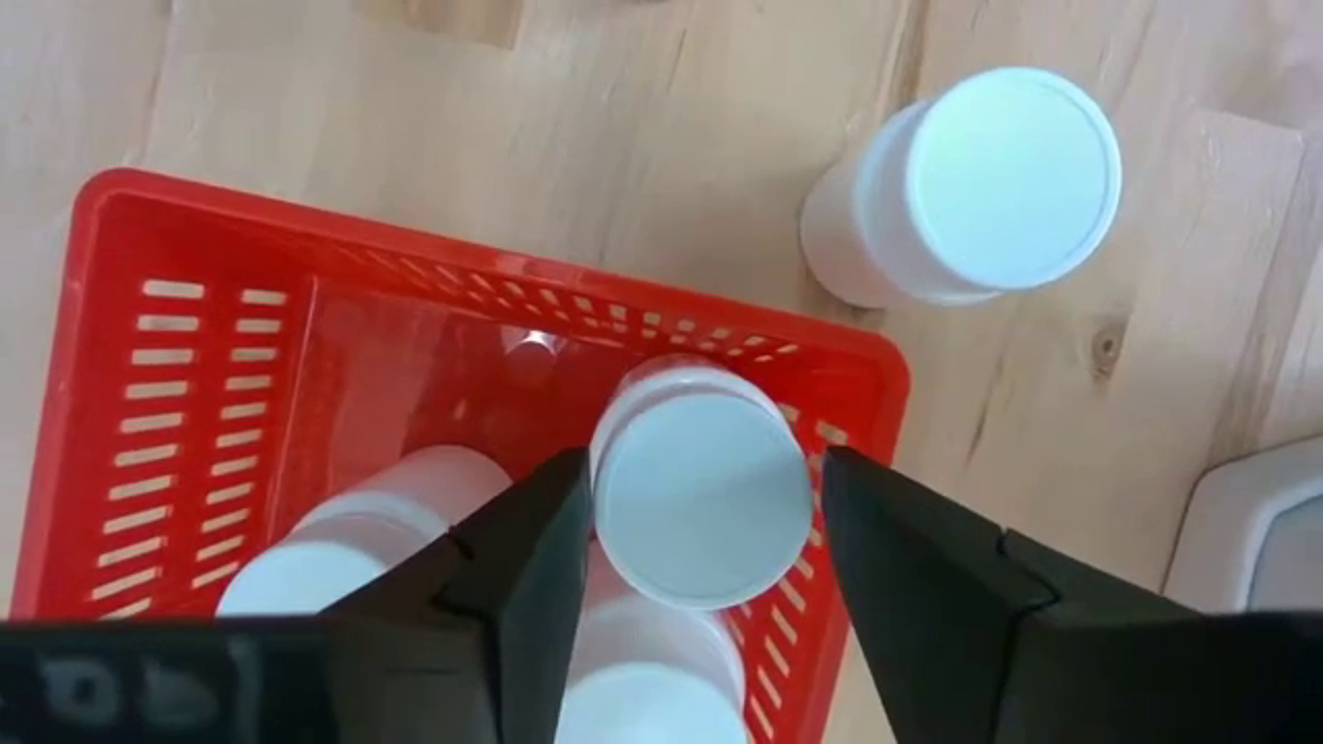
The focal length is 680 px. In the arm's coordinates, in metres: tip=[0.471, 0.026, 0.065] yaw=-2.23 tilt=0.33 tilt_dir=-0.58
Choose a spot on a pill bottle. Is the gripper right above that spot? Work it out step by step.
Pill bottle: at (701, 497)
Going straight down, the gripper lands at: (722, 485)
Gap right in the image ≈ -0.003 m
Gap up in the image ≈ -0.001 m
Image right, in the arm's axes = (cos(yaw), sin(yaw)) = (cos(-2.23), sin(-2.23)) = (-0.612, -0.790)
Image up, in the arm's axes = (-sin(yaw), cos(yaw)) = (0.790, -0.612)
Move = gap right × image right + gap up × image up = -0.003 × (-0.612, -0.790) + (-0.001) × (0.790, -0.612) = (0.001, 0.003) m
Target = tip + move = (0.471, 0.026) + (0.001, 0.003) = (0.472, 0.029) m
Length of the move = √(0.001² + 0.003²) = 0.003 m
Lined up (within 0.02 m)? 0.003 < 0.02, so yes
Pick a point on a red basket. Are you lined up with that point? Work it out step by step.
Red basket: at (189, 333)
Going straight down, the gripper lands at: (722, 485)
Gap right in the image ≈ -0.112 m
Gap up in the image ≈ 0.026 m
Image right, in the arm's axes = (cos(yaw), sin(yaw)) = (cos(-2.23), sin(-2.23)) = (-0.612, -0.790)
Image up, in the arm's axes = (-sin(yaw), cos(yaw)) = (0.790, -0.612)
Move = gap right × image right + gap up × image up = -0.112 × (-0.612, -0.790) + 0.026 × (0.790, -0.612) = (0.089, 0.073) m
Target = tip + move = (0.471, 0.026) + (0.089, 0.073) = (0.560, 0.099) m
Length of the move = √(0.089² + 0.073²) = 0.115 m
Lined up (within 0.02 m)? 0.115 ≥ 0.02, so no
